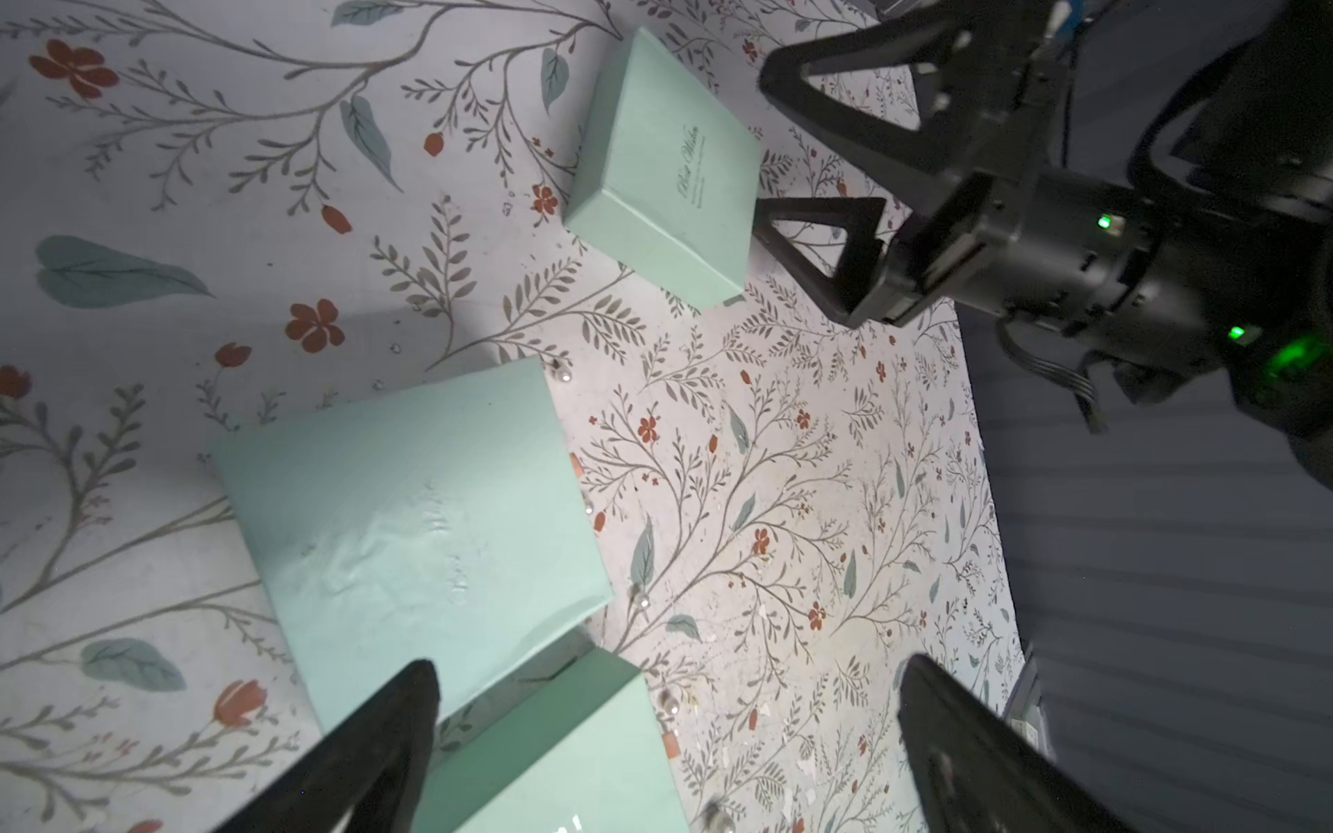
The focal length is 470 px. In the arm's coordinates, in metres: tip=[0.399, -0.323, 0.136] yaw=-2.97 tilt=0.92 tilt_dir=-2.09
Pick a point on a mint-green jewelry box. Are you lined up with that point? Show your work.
Mint-green jewelry box: at (664, 195)
Going straight down, the gripper lands at: (511, 617)
Error right in the picture ≈ 0.058 m
Error up in the picture ≈ 0.166 m
Picture right, in the arm's axes = (cos(yaw), sin(yaw)) = (cos(-2.97), sin(-2.97)) = (-0.985, -0.171)
Picture up, in the arm's axes = (-sin(yaw), cos(yaw)) = (0.171, -0.985)
Move = error right × picture right + error up × picture up = 0.058 × (-0.985, -0.171) + 0.166 × (0.171, -0.985) = (-0.029, -0.173) m
Target = tip + move = (0.399, -0.323) + (-0.029, -0.173) = (0.370, -0.496) m
Length of the move = √((-0.029)² + (-0.173)²) = 0.175 m
Lined up (within 0.02 m)? 0.175 ≥ 0.02, so no
